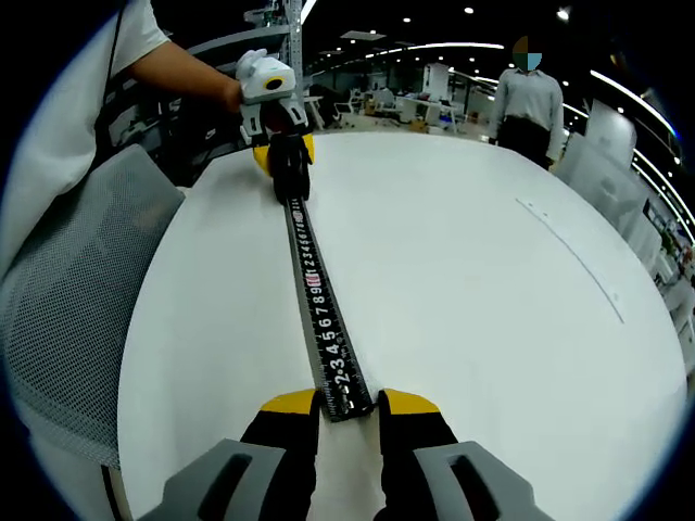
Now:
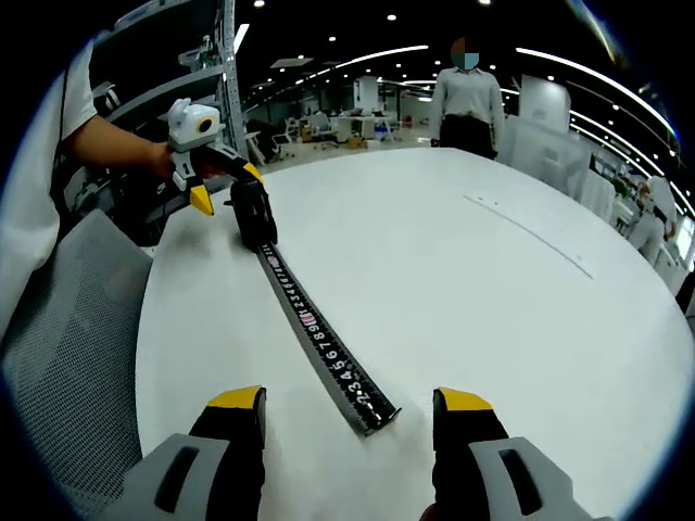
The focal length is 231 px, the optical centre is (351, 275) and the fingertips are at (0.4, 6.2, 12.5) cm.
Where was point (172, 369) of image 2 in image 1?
[172, 305]
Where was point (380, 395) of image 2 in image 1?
[360, 380]
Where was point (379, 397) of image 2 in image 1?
[359, 383]
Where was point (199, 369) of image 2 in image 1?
[196, 309]
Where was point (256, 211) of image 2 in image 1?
[291, 162]
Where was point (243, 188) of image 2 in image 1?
[283, 139]
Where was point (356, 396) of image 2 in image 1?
[335, 375]
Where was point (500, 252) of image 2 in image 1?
[538, 265]
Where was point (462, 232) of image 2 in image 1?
[503, 234]
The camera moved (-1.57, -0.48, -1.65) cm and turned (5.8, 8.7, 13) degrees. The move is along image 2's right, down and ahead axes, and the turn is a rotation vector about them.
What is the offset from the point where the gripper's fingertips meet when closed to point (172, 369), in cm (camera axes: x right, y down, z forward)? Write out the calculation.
In image 1: (172, 305)
Lens distortion: too large to triangulate
Estimated depth ≈ 15.3 cm
Right of the camera ≈ -16.6 cm
Down from the camera ≈ 8.8 cm
Offset = (right, down, depth) - fingertips = (-16.6, 8.8, 15.3) - (0.4, 6.2, 12.5) = (-17.0, 2.6, 2.8) cm
If I closed now, would that point be between the fingertips? no
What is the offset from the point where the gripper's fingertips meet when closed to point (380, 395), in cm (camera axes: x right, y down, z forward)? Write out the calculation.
In image 1: (360, 380)
Lens distortion: small
Corrected for the turn = (360, 380) rotated by (-5.8, -8.7, -13) degrees = (352, 408)
Disparity in x = 352 - 380 = -28 px
Pixels from centre = 352 - 351 = 1 px
Depth = (focal length · move right - pixels from centre · move ahead) / disparity = (231 · (-1.57) - 1 · (-1.65)) / (-28) = (-362.67 - (-1.65)) / (-28) = -361.02 / (-28) = 12.9 cm
Right of the camera ≈ 1.8 cm
Down from the camera ≈ 7.5 cm
Offset = (right, down, depth) - fingertips = (1.8, 7.5, 12.9) - (0.4, 6.2, 12.5) = (1.4, 1.3, 0.4) cm
If I closed now, would that point be between the fingertips? maybe
